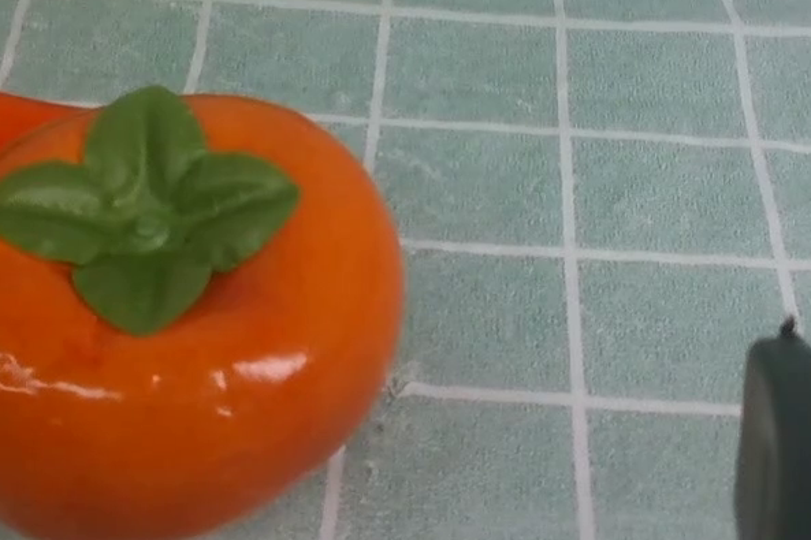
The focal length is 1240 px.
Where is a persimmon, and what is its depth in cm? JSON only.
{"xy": [145, 315], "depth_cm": 19.4}
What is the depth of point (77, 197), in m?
0.21
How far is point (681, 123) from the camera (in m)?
0.32
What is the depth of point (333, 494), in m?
0.24
